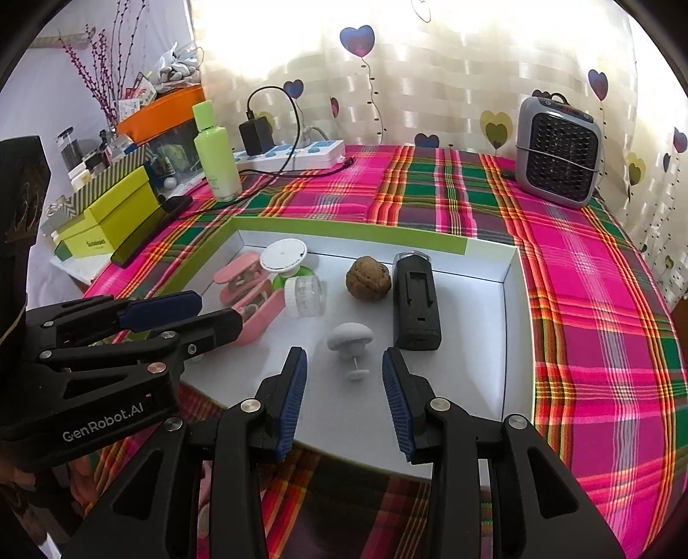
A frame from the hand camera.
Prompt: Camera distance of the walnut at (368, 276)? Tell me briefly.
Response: Measured from the camera, the walnut at (368, 276) is 163 mm away.

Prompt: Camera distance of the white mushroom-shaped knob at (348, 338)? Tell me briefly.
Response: Measured from the camera, the white mushroom-shaped knob at (348, 338) is 136 mm away.

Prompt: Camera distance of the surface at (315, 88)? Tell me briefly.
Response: Measured from the camera, the surface at (315, 88) is 415 mm away.

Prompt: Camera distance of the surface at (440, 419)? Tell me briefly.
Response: Measured from the camera, the surface at (440, 419) is 69 mm away.

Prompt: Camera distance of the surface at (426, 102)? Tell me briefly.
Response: Measured from the camera, the surface at (426, 102) is 363 mm away.

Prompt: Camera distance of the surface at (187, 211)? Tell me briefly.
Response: Measured from the camera, the surface at (187, 211) is 352 mm away.

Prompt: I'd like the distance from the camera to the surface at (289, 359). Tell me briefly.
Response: Relative to the camera, the surface at (289, 359) sits at a depth of 106 mm.

